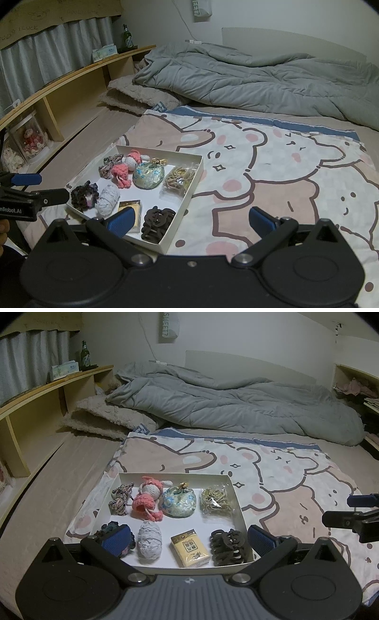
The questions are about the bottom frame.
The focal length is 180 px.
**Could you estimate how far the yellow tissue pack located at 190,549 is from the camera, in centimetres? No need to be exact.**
32

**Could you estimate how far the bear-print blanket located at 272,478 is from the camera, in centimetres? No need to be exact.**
56

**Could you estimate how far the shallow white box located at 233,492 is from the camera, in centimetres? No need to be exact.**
44

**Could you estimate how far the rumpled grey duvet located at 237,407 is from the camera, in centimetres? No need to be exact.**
86

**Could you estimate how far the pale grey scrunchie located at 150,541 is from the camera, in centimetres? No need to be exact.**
32

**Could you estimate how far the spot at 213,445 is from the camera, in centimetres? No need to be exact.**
68

